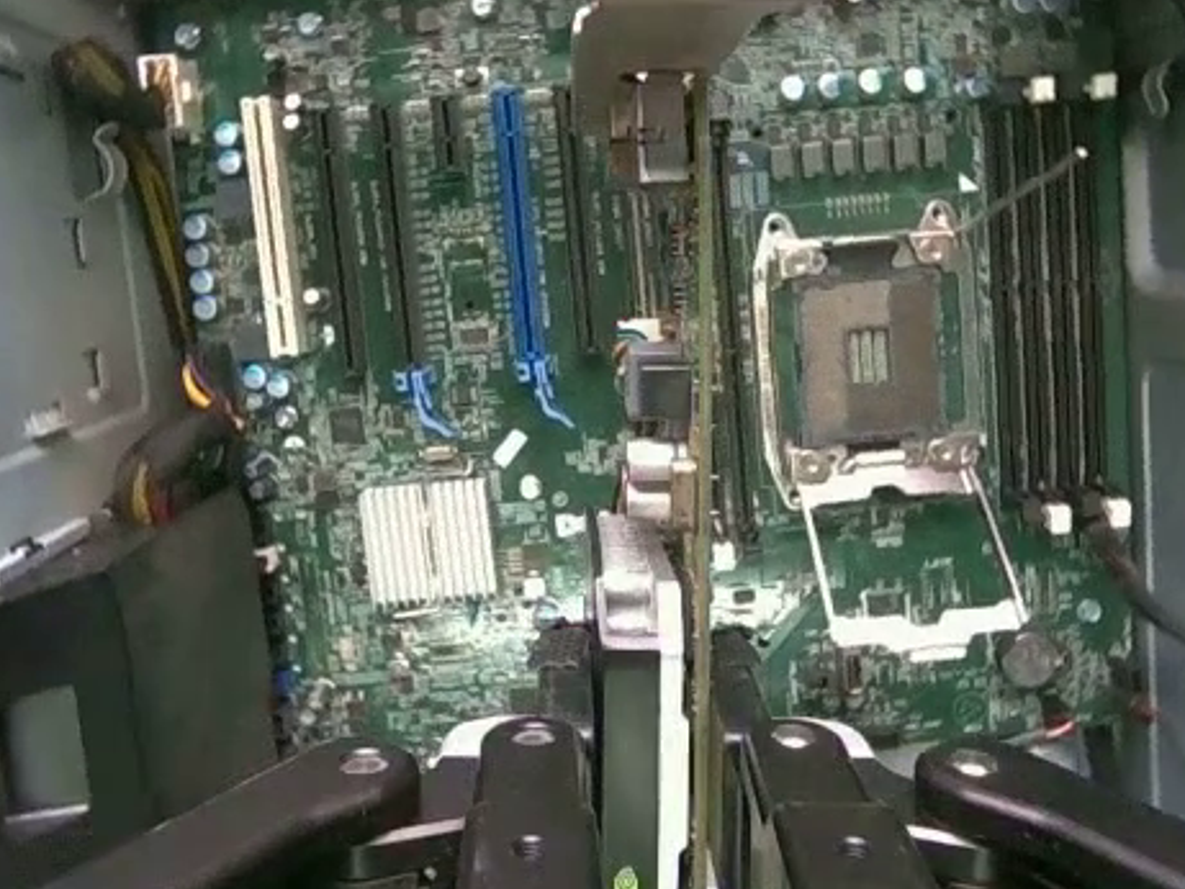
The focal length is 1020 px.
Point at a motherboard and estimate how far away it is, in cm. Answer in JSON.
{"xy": [435, 283], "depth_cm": 35.0}
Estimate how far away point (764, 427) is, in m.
0.354
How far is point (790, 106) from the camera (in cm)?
34.3
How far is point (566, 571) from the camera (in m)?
0.358
